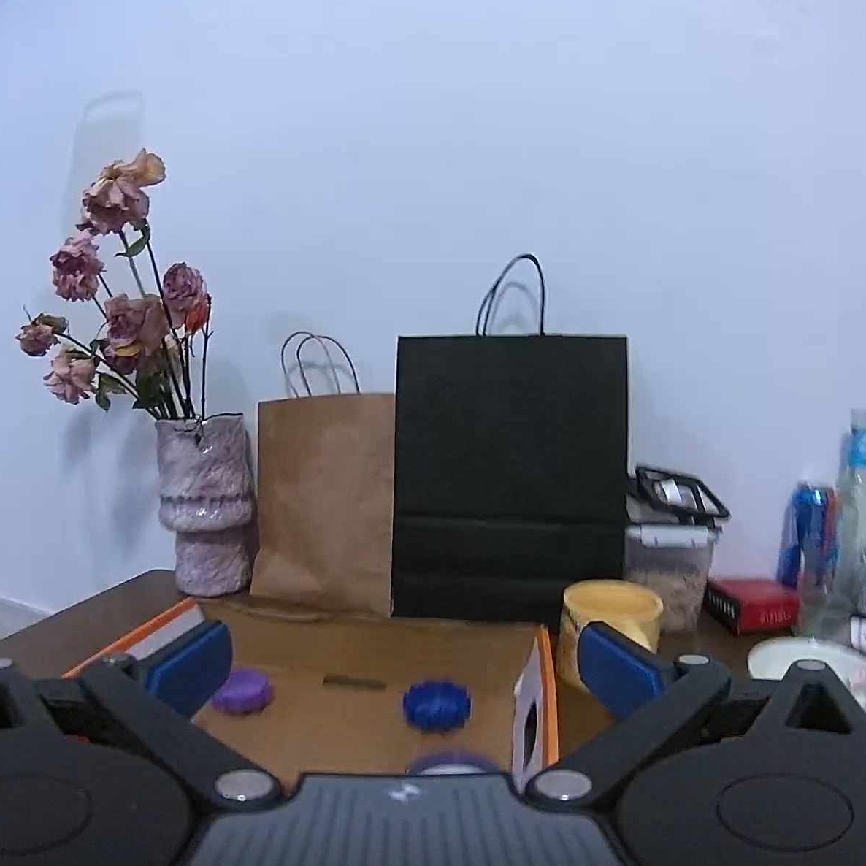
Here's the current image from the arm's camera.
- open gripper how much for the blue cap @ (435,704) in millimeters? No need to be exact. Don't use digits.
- Fifty-three millimetres.
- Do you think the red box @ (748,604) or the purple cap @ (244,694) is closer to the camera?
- The purple cap.
